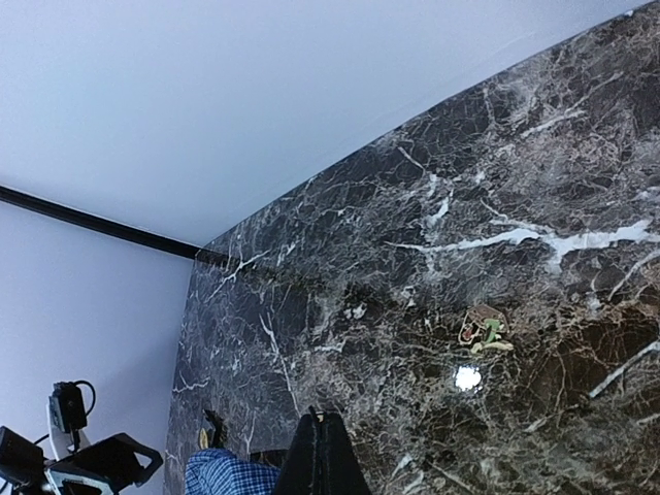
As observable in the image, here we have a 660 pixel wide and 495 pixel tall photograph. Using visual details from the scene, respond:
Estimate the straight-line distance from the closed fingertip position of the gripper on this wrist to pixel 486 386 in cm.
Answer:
12.8

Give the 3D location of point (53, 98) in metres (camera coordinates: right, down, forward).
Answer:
(-0.329, -0.184, 0.321)

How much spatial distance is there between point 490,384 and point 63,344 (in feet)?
2.830

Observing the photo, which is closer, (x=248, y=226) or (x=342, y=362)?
(x=342, y=362)

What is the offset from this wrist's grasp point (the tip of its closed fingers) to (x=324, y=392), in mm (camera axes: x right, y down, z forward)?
(3, 76, 203)

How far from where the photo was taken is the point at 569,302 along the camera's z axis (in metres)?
0.150

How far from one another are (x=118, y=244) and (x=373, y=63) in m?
0.775

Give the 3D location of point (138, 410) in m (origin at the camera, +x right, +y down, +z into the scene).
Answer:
(-0.444, 0.397, 0.721)

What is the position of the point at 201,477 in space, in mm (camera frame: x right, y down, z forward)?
(-132, 255, 319)

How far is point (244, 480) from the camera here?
247mm

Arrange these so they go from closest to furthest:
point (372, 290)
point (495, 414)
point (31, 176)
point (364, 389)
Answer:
point (495, 414), point (364, 389), point (372, 290), point (31, 176)

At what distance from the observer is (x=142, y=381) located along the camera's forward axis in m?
0.745

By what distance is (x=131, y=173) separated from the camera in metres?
0.504

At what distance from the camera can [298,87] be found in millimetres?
293

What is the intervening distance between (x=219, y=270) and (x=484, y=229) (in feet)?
1.753

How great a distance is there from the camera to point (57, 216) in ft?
2.279

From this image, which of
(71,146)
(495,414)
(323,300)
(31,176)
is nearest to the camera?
(495,414)

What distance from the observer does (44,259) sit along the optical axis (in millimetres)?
668

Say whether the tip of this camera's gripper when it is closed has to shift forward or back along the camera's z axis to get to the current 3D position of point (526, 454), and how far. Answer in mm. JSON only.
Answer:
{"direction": "forward", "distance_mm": 48}

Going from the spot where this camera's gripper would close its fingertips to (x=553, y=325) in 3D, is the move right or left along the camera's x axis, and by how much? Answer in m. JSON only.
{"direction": "right", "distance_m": 0.121}

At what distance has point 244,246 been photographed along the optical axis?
0.565m

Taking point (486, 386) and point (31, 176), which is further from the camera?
point (31, 176)

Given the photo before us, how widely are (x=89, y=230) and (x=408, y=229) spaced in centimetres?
80.0

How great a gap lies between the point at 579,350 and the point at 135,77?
41.6cm

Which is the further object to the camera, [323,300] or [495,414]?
[323,300]

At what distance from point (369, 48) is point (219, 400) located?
50.3cm

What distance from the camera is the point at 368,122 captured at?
1.054ft
